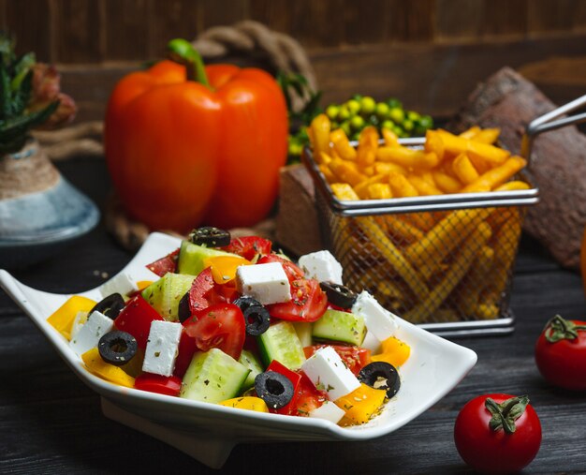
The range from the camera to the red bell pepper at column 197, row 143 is 82.6 cm.
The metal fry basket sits 69.4 cm from the camera.
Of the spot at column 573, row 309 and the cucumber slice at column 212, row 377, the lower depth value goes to the cucumber slice at column 212, row 377.
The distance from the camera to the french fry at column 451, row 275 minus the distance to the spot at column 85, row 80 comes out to -35.5 cm.
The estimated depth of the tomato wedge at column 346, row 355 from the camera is 60.0 cm.
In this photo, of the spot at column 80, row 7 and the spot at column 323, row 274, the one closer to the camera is the spot at column 323, row 274.
